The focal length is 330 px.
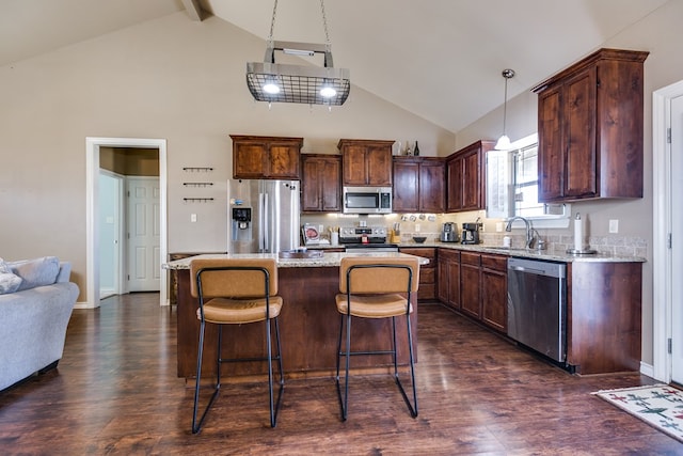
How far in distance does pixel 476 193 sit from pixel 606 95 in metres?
2.02

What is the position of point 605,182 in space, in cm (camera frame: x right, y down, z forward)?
(202, -35, 248)

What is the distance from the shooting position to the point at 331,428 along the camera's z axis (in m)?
1.83

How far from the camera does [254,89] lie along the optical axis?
232 centimetres

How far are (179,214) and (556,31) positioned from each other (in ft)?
16.6

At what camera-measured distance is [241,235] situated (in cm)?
449

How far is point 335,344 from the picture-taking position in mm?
2461

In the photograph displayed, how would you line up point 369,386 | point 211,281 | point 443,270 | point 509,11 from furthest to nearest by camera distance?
point 443,270
point 509,11
point 369,386
point 211,281

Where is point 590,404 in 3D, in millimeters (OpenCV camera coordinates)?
(1599, 1130, 2088)

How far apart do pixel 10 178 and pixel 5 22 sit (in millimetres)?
2019

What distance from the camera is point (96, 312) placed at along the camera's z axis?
4.46 meters

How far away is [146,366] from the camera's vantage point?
2643 millimetres

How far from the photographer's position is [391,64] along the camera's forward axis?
442 centimetres

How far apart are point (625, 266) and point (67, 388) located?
4.21 m

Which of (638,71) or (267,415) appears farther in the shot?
(638,71)

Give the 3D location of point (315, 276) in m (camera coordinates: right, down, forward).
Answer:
(-0.20, 0.36, 2.43)

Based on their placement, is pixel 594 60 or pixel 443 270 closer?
pixel 594 60

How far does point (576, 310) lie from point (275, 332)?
2.28 m

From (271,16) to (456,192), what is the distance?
3612 millimetres

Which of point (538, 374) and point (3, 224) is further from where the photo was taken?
point (3, 224)

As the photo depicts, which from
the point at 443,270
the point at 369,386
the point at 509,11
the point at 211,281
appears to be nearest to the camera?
the point at 211,281

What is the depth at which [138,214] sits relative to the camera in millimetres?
5785

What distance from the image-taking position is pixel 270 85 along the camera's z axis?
88.6 inches
